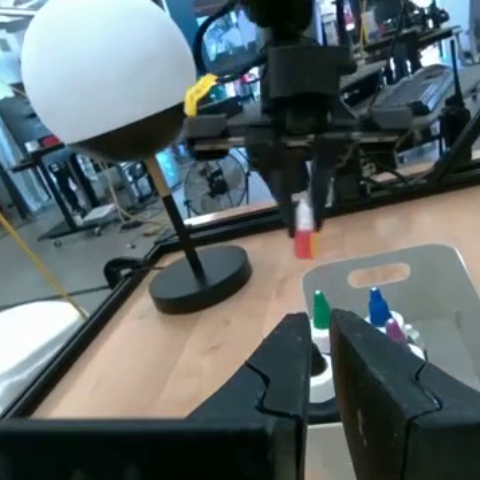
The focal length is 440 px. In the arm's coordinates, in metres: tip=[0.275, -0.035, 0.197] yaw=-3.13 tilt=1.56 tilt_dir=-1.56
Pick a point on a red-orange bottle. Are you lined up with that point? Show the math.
Red-orange bottle: pixel (303, 231)
Going straight down, the gripper lands: below the picture
Gap right in the picture: about -0.002 m
Gap up in the picture: about 0.231 m
Picture right, in the arm's axes = (cos(yaw), sin(yaw)) = (cos(-3.13), sin(-3.13)) = (-1.000, -0.012)
Picture up, in the arm's axes = (-sin(yaw), cos(yaw)) = (0.012, -1.000)
Move = gap right * picture right + gap up * picture up = -0.002 * (-1.000, -0.012) + 0.231 * (0.012, -1.000) = (0.005, -0.231) m
Target = tip + move = (0.275, -0.035) + (0.005, -0.231) = (0.280, -0.266) m
Distance to move = sqrt(0.005^2 + (-0.231)^2) = 0.231 m
Lined up (within 0.02 m)? 0.231 >= 0.02, so no
